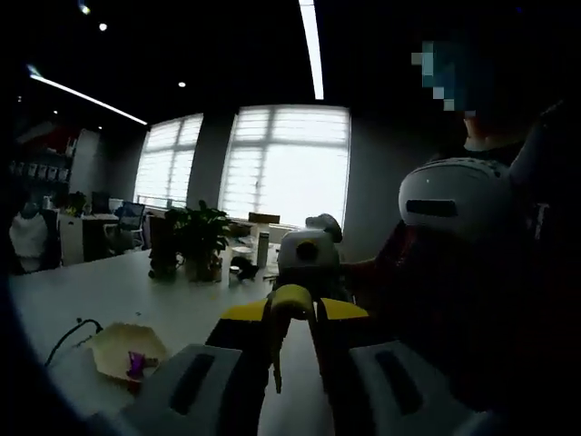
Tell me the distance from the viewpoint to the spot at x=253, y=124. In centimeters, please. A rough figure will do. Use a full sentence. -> The spot at x=253, y=124 lies at roughly 253 centimetres from the camera.
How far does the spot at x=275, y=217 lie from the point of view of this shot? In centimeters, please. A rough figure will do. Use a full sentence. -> Relative to the camera, the spot at x=275, y=217 sits at a depth of 194 centimetres.
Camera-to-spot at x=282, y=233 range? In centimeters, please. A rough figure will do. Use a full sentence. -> The distance from the camera to the spot at x=282, y=233 is 248 centimetres.
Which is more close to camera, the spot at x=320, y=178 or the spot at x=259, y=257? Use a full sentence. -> In the depth comparison of the spot at x=320, y=178 and the spot at x=259, y=257, the closer one is the spot at x=259, y=257.
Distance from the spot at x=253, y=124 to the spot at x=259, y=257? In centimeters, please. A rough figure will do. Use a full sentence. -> A straight line from the spot at x=259, y=257 to the spot at x=253, y=124 would be 215 centimetres long.
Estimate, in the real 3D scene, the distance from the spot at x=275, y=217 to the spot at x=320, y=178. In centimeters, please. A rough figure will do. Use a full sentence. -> The spot at x=320, y=178 lies at a distance from the spot at x=275, y=217 of about 87 centimetres.
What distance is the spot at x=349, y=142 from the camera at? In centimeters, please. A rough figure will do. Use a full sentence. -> The distance from the camera to the spot at x=349, y=142 is 234 centimetres.
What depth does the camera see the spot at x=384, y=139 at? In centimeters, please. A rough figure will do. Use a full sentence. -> The spot at x=384, y=139 has a depth from the camera of 224 centimetres.
